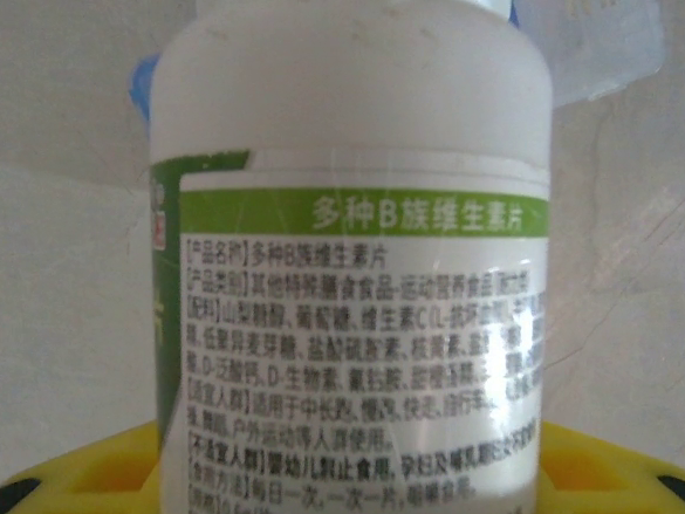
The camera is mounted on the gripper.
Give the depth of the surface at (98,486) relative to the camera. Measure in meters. The depth is 0.066m.
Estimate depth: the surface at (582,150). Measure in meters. 0.126m.
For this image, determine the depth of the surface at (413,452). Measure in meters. Roughly 0.043m.
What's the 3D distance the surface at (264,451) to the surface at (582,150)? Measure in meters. Just about 0.121m.
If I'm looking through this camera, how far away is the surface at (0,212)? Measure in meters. 0.127m or so.
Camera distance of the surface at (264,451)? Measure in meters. Close to 0.042m.
